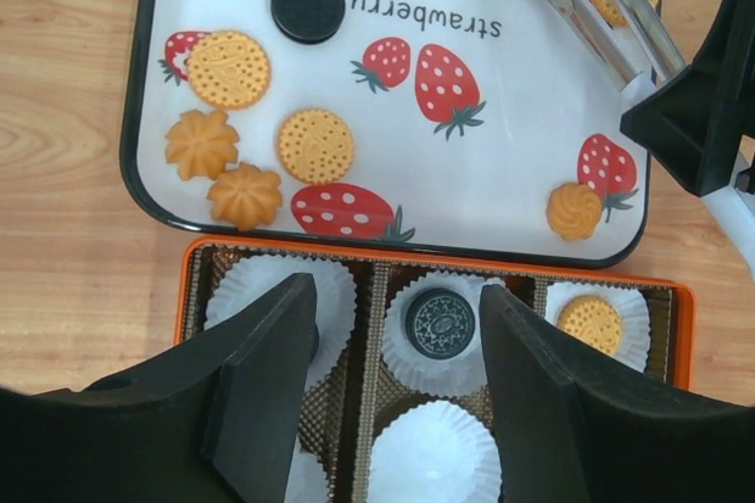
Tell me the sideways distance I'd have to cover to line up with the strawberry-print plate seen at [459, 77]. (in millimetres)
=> right by 41 millimetres
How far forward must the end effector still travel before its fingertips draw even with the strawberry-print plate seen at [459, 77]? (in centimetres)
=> about 23.2 centimetres
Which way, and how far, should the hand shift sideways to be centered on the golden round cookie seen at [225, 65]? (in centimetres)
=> left by 10.5 centimetres
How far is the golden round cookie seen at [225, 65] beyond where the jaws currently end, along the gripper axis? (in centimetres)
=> about 19.3 centimetres
